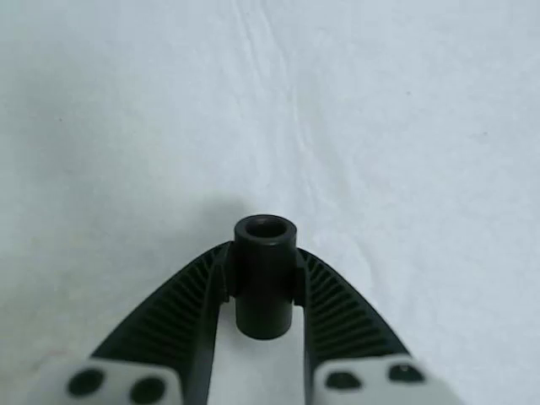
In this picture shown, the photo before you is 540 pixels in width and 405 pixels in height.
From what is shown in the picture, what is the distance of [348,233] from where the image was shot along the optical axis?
0.458 ft

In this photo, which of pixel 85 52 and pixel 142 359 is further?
pixel 85 52

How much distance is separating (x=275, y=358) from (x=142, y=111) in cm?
10.5

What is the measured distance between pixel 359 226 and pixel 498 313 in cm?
5.8

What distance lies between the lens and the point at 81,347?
0.480ft

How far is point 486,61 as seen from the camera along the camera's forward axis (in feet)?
0.447

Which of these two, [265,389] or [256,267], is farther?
[265,389]

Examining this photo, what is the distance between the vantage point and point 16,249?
0.486 ft

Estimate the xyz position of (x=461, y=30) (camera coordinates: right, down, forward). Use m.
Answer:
(0.066, -0.062, 0.137)

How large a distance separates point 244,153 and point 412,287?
7.9 cm

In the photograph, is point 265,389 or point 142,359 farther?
point 265,389

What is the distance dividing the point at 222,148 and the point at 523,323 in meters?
0.126

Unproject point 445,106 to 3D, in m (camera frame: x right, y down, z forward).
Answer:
(0.061, -0.035, 0.137)

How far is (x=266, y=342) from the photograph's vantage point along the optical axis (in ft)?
0.471

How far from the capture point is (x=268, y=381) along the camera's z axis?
14.2 cm

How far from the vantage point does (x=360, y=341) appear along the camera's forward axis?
0.284ft

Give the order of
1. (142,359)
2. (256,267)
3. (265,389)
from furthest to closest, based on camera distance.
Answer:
(265,389)
(256,267)
(142,359)

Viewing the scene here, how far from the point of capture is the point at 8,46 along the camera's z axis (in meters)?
0.150

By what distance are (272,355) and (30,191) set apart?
11.2 cm

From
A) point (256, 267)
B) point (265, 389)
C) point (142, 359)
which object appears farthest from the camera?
point (265, 389)

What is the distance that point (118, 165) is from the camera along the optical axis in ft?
0.477

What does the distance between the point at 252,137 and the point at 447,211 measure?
2.98 inches

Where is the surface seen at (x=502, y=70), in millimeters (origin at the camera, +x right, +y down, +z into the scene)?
(80, -47, 136)
